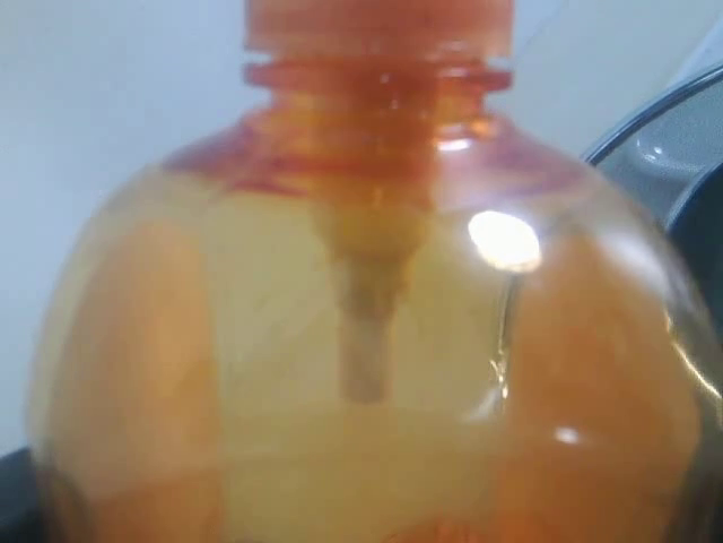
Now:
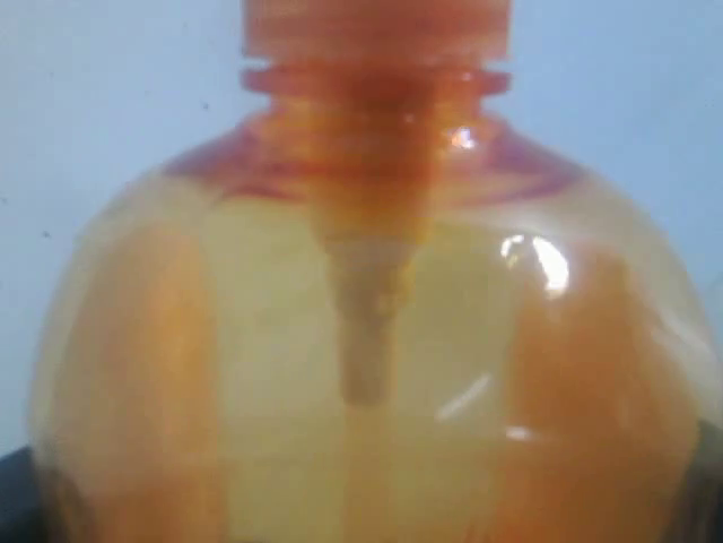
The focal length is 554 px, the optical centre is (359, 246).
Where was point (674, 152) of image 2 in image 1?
out of view
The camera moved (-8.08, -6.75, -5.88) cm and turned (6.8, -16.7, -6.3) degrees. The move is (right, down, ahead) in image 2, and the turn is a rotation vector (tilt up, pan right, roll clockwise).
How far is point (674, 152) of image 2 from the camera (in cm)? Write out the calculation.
Match in image 1: out of view, so can't triangulate
Depth by eye ≈ 36.8 cm
